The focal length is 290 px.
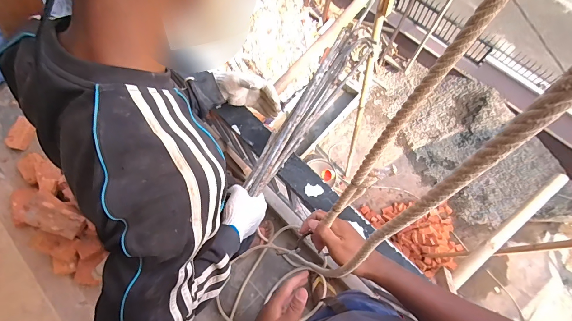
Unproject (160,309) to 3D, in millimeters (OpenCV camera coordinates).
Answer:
(-151, 180, 350)

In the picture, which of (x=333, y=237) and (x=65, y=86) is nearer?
(x=65, y=86)

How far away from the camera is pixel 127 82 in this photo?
290 millimetres

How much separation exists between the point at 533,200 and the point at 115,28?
1.524m

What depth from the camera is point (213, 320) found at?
1328mm

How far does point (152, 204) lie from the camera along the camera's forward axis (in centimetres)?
27.2

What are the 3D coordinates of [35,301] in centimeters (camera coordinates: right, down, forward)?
(-119.4, 67.3, 139.1)

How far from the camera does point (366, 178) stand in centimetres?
36.9

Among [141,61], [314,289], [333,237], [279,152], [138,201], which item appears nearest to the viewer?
[138,201]

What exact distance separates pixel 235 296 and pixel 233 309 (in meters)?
0.057

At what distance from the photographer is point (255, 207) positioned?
1.920 feet

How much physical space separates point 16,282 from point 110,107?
66.13 inches

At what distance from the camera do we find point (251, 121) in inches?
26.07

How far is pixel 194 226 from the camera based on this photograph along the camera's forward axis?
11.75 inches

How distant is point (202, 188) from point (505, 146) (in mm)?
248

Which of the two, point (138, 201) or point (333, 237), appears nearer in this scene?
point (138, 201)

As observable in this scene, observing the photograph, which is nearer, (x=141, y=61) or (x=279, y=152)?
(x=141, y=61)

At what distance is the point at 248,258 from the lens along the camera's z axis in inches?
55.90

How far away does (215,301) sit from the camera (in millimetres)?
1368

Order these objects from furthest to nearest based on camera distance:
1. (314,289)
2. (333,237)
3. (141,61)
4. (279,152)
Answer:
(314,289) → (279,152) → (333,237) → (141,61)

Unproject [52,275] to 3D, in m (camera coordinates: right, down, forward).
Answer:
(-1.143, 0.565, 1.427)

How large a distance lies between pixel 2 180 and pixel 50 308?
724mm

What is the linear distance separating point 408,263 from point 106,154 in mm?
527
